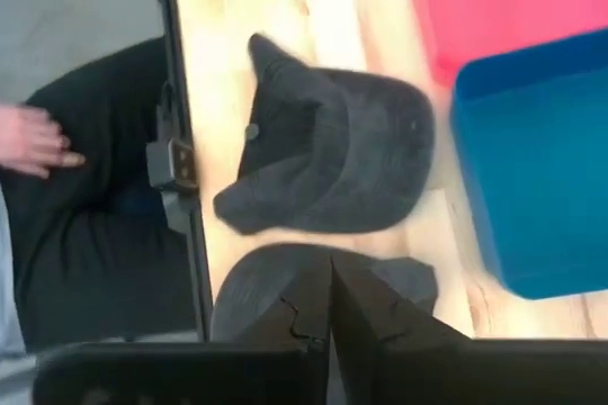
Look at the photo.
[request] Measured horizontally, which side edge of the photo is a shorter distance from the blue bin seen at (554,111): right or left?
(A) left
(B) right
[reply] (B)
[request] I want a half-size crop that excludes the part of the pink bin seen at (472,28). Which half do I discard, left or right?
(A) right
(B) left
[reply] (A)
